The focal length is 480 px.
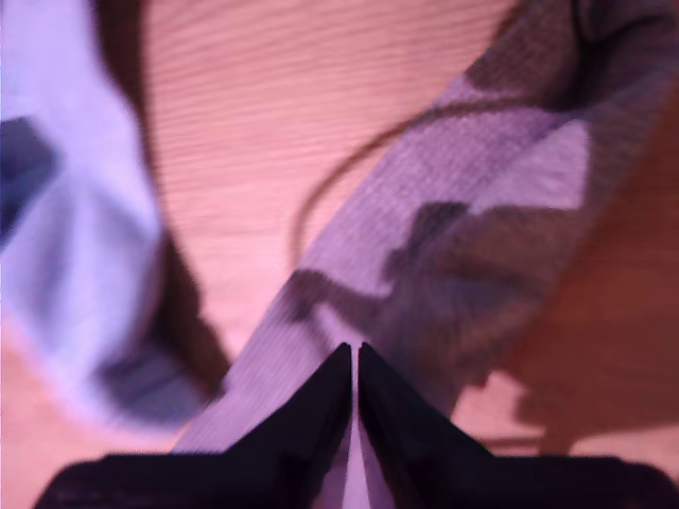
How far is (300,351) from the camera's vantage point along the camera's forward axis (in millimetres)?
176

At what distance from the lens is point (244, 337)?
0.186 meters

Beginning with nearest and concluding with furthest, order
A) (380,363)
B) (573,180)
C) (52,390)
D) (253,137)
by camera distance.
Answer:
(380,363)
(573,180)
(253,137)
(52,390)

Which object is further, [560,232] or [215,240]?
[215,240]

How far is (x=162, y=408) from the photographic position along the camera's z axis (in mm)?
180

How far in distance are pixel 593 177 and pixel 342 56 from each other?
0.309 ft

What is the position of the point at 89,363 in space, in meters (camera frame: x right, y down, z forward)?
(-0.085, 0.035, 0.160)

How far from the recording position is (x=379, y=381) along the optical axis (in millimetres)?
104

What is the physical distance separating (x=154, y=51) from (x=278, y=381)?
135mm

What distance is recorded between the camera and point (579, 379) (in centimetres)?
16.2

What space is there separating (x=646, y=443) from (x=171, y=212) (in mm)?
188

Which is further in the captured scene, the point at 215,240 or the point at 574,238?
the point at 215,240

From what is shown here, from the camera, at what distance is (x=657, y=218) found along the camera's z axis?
0.506ft

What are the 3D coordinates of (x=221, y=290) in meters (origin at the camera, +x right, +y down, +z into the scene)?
(-0.049, 0.013, 0.187)

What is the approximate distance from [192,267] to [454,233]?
0.101 metres

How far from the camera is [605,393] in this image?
0.161 meters

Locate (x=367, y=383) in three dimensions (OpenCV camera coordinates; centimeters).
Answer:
(0.5, 2.8, 10.5)

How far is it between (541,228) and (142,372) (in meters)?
0.151

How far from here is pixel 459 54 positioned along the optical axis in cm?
16.4

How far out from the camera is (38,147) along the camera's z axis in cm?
18.9

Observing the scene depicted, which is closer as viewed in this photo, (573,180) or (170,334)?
(573,180)

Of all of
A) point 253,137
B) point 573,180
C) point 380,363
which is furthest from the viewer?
point 253,137

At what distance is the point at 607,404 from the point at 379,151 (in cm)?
11.5
